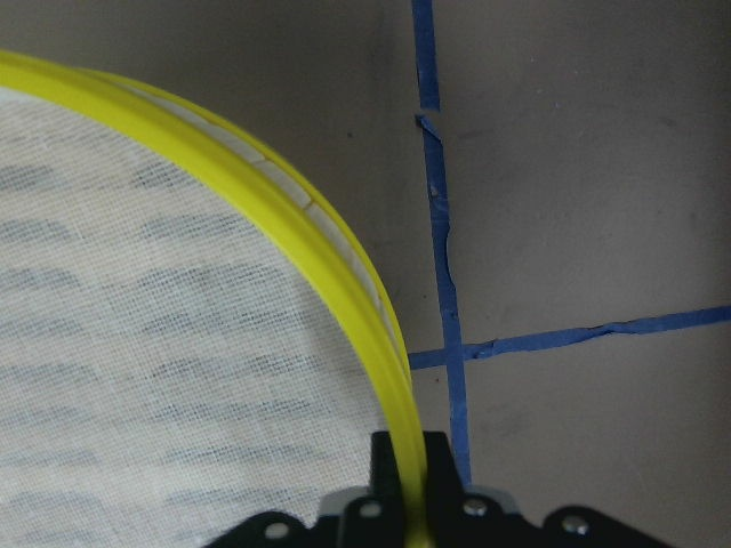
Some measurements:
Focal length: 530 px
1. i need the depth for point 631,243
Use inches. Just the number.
11.8
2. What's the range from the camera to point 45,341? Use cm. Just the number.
17.0
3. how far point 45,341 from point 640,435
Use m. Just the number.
0.322
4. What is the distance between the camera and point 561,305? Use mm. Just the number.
303
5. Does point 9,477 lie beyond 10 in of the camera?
no
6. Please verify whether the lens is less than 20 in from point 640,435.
yes
